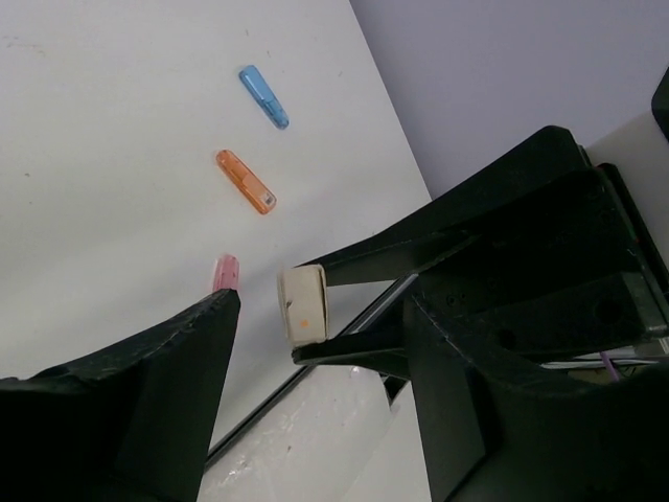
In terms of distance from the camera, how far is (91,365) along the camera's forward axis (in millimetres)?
79

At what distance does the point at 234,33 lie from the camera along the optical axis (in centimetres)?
51.0

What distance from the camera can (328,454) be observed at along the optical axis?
469 millimetres

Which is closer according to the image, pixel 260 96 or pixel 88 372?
pixel 88 372

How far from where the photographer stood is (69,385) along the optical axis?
0.062m

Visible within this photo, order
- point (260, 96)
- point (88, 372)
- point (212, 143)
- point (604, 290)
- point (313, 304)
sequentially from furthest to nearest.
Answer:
point (260, 96) → point (212, 143) → point (313, 304) → point (604, 290) → point (88, 372)

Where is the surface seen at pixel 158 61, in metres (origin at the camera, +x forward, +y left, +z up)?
(0.424, 0.184, 0.202)

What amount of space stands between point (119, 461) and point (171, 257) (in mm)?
339

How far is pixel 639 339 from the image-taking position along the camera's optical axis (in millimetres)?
117

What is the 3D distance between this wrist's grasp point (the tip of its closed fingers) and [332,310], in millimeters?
384

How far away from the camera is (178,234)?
399 mm

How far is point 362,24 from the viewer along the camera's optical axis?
2.522 feet

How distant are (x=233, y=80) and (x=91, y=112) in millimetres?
180

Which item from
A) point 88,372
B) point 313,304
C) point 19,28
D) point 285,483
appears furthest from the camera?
point 285,483

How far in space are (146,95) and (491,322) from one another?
0.402m

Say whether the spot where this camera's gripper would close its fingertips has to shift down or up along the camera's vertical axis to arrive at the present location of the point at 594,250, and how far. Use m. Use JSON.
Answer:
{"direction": "up", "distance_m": 0.018}

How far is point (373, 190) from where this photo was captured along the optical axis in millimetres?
652

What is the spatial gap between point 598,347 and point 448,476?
0.222 feet

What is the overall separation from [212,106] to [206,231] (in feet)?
0.490

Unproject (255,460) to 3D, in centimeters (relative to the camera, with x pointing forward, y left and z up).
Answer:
(40.2, 7.8, -20.3)

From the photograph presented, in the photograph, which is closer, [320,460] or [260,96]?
[320,460]

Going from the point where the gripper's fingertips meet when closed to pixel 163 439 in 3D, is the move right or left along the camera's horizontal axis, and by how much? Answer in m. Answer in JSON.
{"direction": "left", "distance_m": 0.032}

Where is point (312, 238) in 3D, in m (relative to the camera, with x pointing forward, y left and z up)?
(0.530, 0.029, 0.020)

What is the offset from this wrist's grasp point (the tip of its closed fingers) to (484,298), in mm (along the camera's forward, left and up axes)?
(7, -63, 0)

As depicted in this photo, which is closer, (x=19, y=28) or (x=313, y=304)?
(x=313, y=304)

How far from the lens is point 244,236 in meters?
0.454

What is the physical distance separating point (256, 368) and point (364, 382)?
16.4 cm
